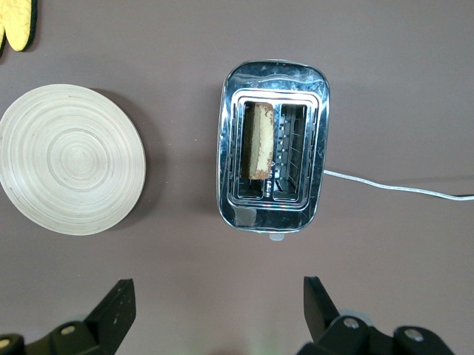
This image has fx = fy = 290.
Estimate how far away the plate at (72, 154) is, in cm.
59.2
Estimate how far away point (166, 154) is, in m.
0.599
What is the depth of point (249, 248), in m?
0.632
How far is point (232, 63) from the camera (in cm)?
55.9
